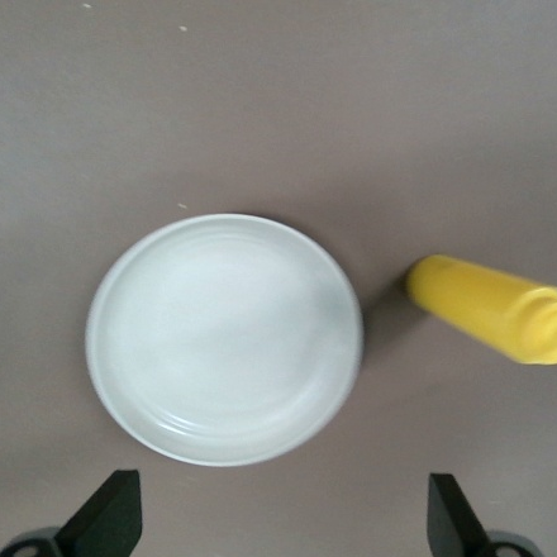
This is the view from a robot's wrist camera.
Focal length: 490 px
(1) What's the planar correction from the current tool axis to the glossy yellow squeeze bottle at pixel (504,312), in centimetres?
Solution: 12.1 cm to the right and 4.1 cm up
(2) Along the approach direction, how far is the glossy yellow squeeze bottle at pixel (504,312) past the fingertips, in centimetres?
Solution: Approx. 13.2 cm
